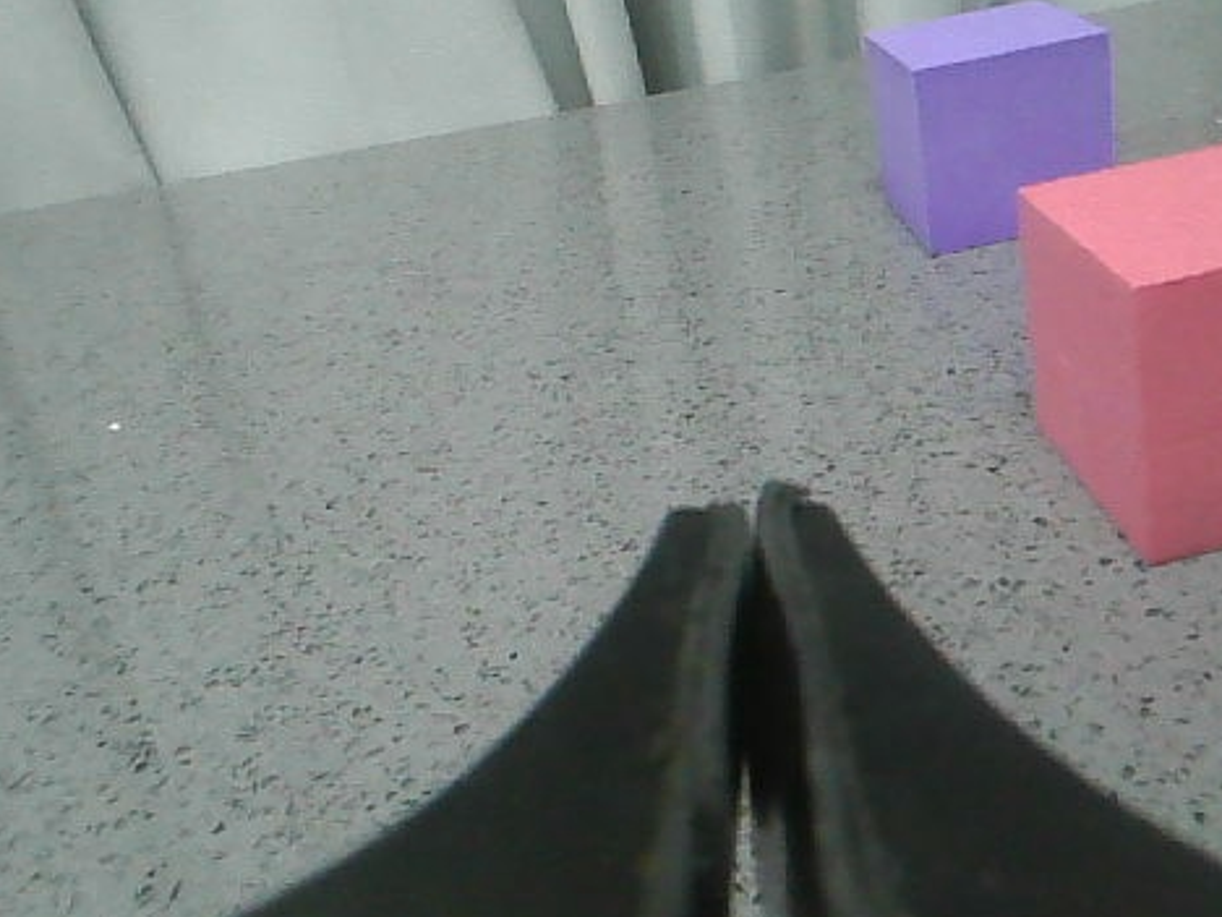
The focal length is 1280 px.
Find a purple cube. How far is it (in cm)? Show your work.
Location: (990, 100)
Endpoints: (882, 147), (1110, 103)
Size in the image = sqrt((1110 - 882)^2 + (147 - 103)^2) = 232 px
Real size: about 7.5 cm
Depth = focal length * real size / size in the image = 1280 * 7.5 / 232 = 41.4 cm
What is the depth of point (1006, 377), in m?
0.320
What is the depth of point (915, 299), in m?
0.370
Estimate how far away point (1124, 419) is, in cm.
23.9
